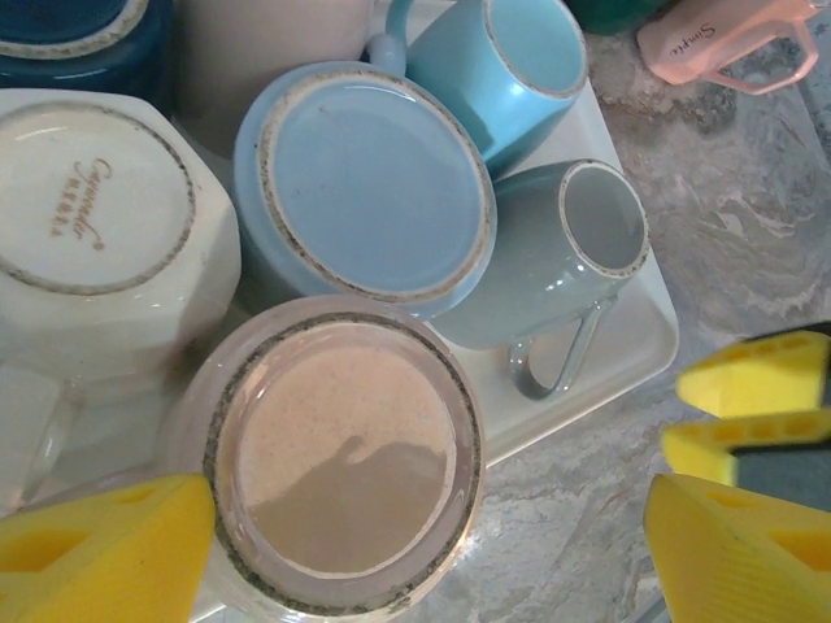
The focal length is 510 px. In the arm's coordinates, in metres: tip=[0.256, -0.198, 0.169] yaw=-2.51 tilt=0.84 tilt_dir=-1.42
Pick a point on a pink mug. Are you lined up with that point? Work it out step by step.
Pink mug: pixel (340, 454)
Going straight down, the gripper lands at: (359, 491)
Gap right in the image ≈ -0.005 m
Gap up in the image ≈ 0.009 m
Image right, in the arm's axes = (cos(yaw), sin(yaw)) = (cos(-2.51), sin(-2.51)) = (-0.807, -0.590)
Image up, in the arm's axes = (-sin(yaw), cos(yaw)) = (0.590, -0.807)
Move = gap right × image right + gap up × image up = -0.005 × (-0.807, -0.590) + 0.009 × (0.590, -0.807) = (0.009, -0.004) m
New position = tip + move = (0.256, -0.198) + (0.009, -0.004) = (0.265, -0.202) m
Length of the move = √(0.009² + (-0.004)²) = 0.010 m
Lined up (within 0.02 m)? 0.010 < 0.02, so yes
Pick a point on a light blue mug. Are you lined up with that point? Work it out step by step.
Light blue mug: pixel (364, 182)
Going straight down, the gripper lands at: (359, 491)
Gap right in the image ≈ 0.008 m
Gap up in the image ≈ 0.102 m
Image right, in the arm's axes = (cos(yaw), sin(yaw)) = (cos(-2.51), sin(-2.51)) = (-0.807, -0.590)
Image up, in the arm's axes = (-sin(yaw), cos(yaw)) = (0.590, -0.807)
Move = gap right × image right + gap up × image up = 0.008 × (-0.807, -0.590) + 0.102 × (0.590, -0.807) = (0.054, -0.087) m
New position = tip + move = (0.256, -0.198) + (0.054, -0.087) = (0.310, -0.285) m
Length of the move = √(0.054² + (-0.087)²) = 0.102 m
Lined up (within 0.02 m)? 0.102 ≥ 0.02, so no
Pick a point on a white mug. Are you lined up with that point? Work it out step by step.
White mug: pixel (98, 208)
Going straight down, the gripper lands at: (359, 491)
Gap right in the image ≈ -0.066 m
Gap up in the image ≈ 0.063 m
Image right, in the arm's axes = (cos(yaw), sin(yaw)) = (cos(-2.51), sin(-2.51)) = (-0.807, -0.590)
Image up, in the arm's axes = (-sin(yaw), cos(yaw)) = (0.590, -0.807)
Move = gap right × image right + gap up × image up = -0.066 × (-0.807, -0.590) + 0.063 × (0.590, -0.807) = (0.090, -0.012) m
New position = tip + move = (0.256, -0.198) + (0.090, -0.012) = (0.346, -0.210) m
Length of the move = √(0.090² + (-0.012)²) = 0.091 m
Lined up (within 0.02 m)? 0.091 ≥ 0.02, so no
